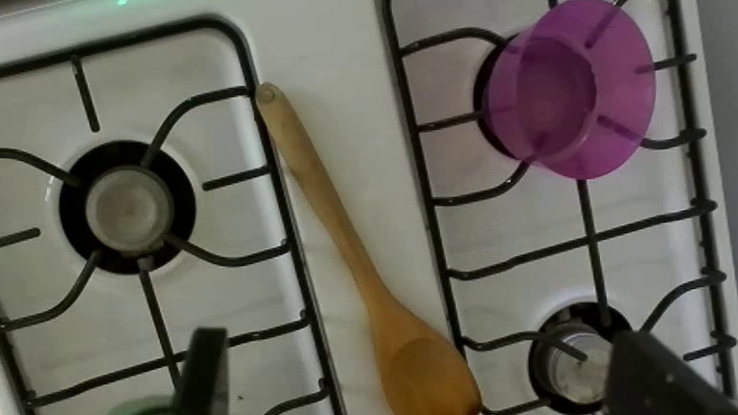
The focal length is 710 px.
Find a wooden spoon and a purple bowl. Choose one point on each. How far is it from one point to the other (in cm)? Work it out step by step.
Wooden spoon: pixel (432, 393), depth ≈ 55.7 cm
Purple bowl: pixel (572, 82), depth ≈ 53.2 cm
Difference across the image ≈ 25.9 cm
Depth difference = 55.7 − 53.2 = 2.5 cm
Straight-line distance = √(difference across the image² + depth difference²) = √(25.9² + 2.5²) = 26.0 cm
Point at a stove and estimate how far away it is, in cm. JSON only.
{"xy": [127, 229], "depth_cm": 52.5}
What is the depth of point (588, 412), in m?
0.61
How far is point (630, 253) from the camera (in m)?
0.58
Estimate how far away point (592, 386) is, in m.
0.60
